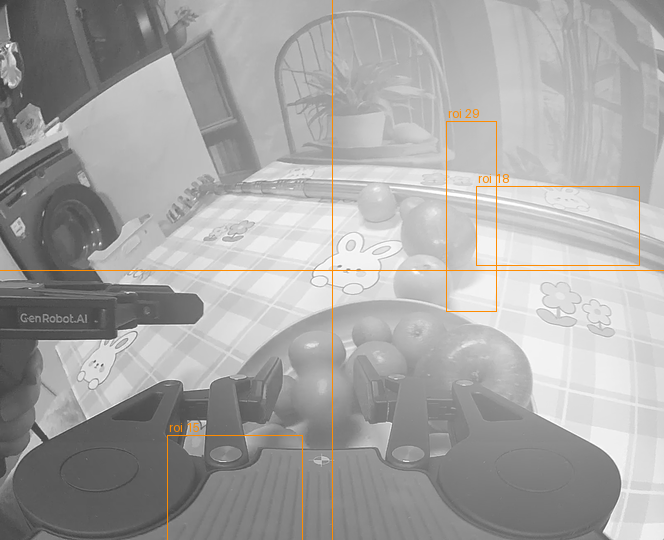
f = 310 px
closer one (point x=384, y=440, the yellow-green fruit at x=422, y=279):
point x=384, y=440
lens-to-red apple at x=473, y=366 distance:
13.3 cm
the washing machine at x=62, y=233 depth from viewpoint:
110.0 cm
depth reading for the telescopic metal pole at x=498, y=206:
29.1 cm
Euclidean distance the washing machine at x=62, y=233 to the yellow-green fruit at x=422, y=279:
159.3 cm
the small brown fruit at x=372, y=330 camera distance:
20.8 cm
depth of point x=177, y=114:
109.6 cm
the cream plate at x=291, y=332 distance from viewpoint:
23.0 cm
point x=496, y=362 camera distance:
12.8 cm
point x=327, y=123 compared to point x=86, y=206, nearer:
point x=327, y=123
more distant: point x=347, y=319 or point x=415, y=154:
point x=415, y=154
